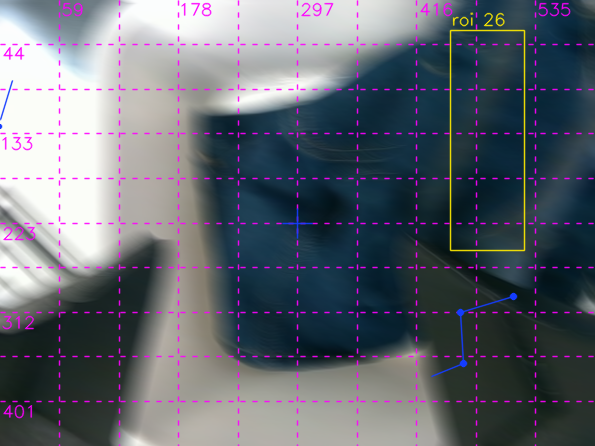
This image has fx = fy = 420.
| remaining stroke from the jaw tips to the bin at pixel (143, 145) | 12.7 cm |
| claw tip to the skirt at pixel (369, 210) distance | 11.1 cm |
